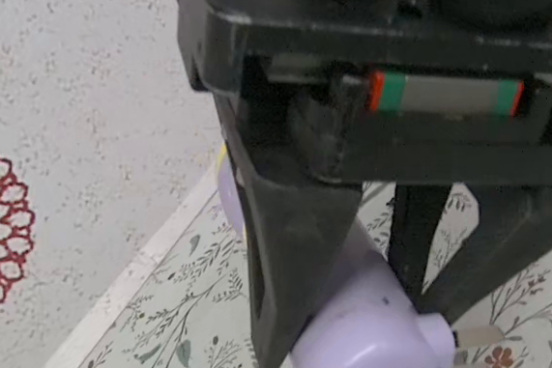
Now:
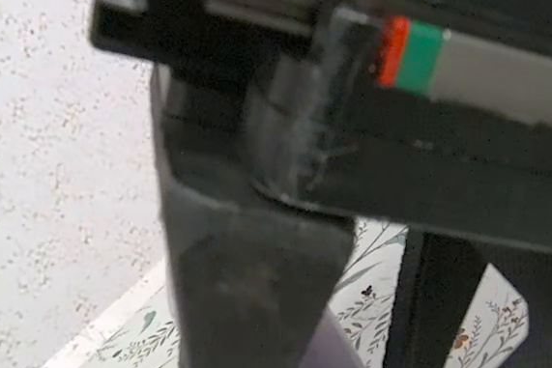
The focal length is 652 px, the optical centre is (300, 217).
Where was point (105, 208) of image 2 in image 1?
[142, 146]
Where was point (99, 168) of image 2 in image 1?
[131, 110]
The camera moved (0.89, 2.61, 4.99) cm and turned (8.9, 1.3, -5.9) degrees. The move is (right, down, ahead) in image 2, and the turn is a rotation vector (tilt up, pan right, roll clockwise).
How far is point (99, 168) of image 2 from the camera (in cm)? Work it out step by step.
Same point in image 1: (131, 110)
Lens distortion: small, but non-square pixels can throw off triangulation
Depth ≈ 59.2 cm
